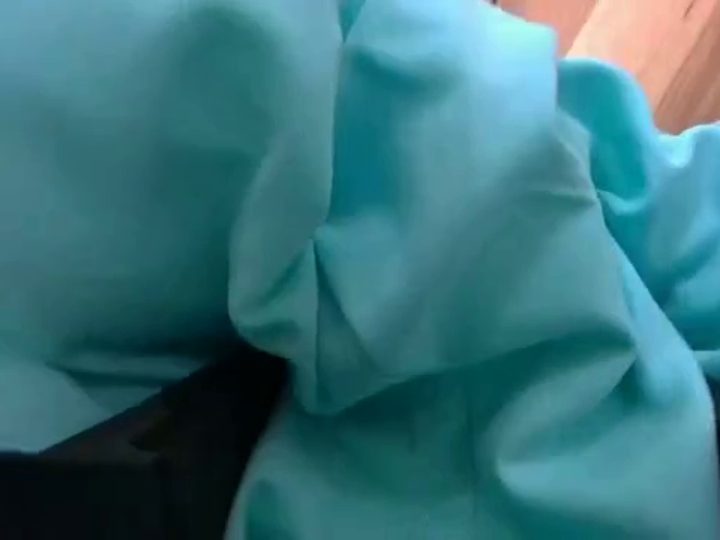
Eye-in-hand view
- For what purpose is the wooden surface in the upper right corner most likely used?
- Supporting items placed upon it
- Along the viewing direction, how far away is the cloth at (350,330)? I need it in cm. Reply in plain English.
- The cloth at (350,330) lies at roughly 7.1 centimeters from the camera.
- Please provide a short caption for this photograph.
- Crumpled turquoise fabric on a wooden surface
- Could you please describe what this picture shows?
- The picture shows a close view of rumpled turquoise fabric filling most of the frame, with a reddish-brown wooden surface visible at the upper right and a dark area at the lower left.
